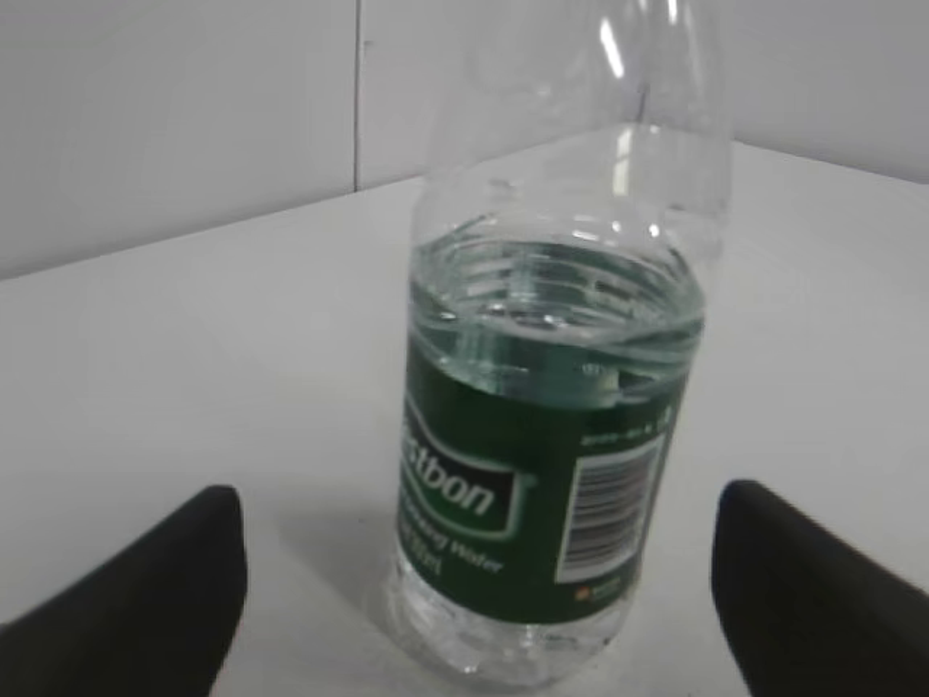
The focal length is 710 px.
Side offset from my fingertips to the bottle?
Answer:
right: 0.064 metres
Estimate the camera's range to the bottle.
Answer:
0.468 metres
